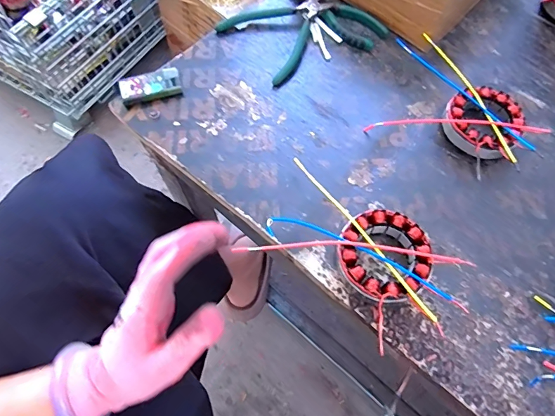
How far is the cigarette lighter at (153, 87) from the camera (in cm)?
47.9
